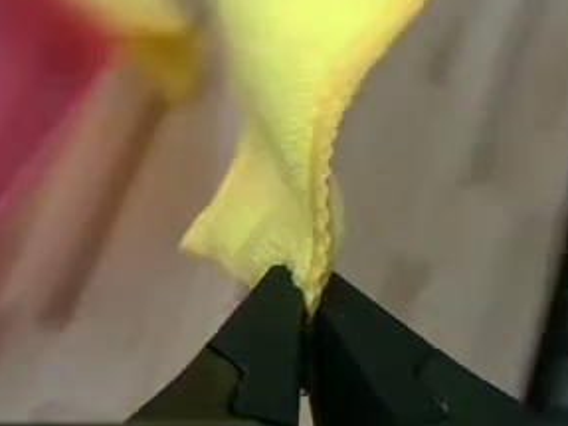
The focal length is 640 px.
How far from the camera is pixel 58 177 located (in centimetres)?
38.5

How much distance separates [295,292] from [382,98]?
1.302 feet

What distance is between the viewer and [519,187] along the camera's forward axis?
0.510 meters

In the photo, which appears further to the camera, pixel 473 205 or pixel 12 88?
pixel 473 205

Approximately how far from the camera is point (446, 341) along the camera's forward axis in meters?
0.476

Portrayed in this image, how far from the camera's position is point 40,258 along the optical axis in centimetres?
37.8

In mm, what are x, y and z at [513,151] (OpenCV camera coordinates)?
(180, -49, 511)

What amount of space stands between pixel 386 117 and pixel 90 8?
0.722 feet

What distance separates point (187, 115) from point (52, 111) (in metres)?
0.085

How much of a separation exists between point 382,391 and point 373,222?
39.9cm

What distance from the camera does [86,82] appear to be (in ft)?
1.296

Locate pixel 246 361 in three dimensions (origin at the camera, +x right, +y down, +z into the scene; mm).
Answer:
(-4, 16, 70)

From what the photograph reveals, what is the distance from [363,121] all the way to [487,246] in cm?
13.7

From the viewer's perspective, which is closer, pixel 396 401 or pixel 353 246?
pixel 396 401

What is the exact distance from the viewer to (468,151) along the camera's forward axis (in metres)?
0.495

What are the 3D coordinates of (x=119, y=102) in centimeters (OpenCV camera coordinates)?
(-10.5, -7.1, 40.1)

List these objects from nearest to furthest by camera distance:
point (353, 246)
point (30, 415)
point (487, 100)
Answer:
point (30, 415) < point (353, 246) < point (487, 100)

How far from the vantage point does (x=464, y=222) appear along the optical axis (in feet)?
1.604

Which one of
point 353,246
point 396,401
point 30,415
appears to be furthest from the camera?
point 353,246

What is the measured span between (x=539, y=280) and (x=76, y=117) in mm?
366

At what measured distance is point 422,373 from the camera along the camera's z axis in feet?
0.227

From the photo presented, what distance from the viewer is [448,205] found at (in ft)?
1.591
